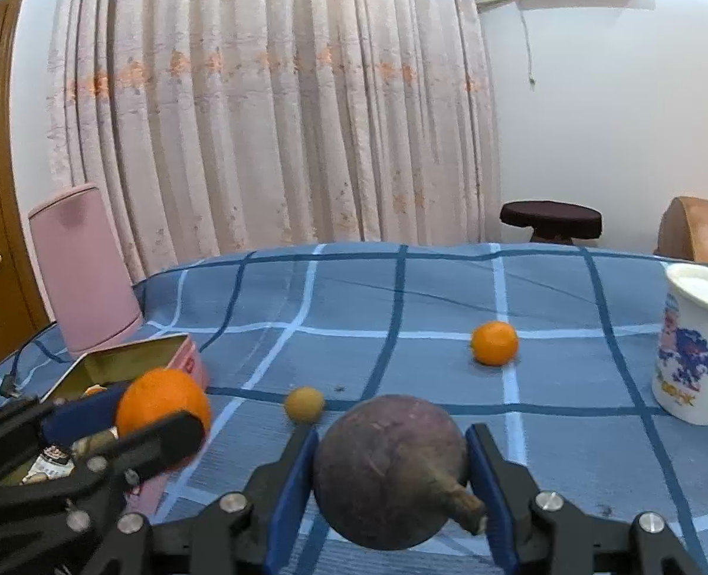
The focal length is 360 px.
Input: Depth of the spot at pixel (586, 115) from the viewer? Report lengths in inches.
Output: 71.4 inches.
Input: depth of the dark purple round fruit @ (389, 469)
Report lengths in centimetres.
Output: 8.3 centimetres.
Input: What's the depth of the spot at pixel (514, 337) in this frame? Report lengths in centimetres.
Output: 26.5 centimetres.
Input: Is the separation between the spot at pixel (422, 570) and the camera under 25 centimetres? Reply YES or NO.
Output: YES.
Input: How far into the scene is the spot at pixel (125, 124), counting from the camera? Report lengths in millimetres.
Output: 878 millimetres.
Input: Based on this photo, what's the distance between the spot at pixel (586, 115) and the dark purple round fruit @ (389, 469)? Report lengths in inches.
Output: 101.3 inches.
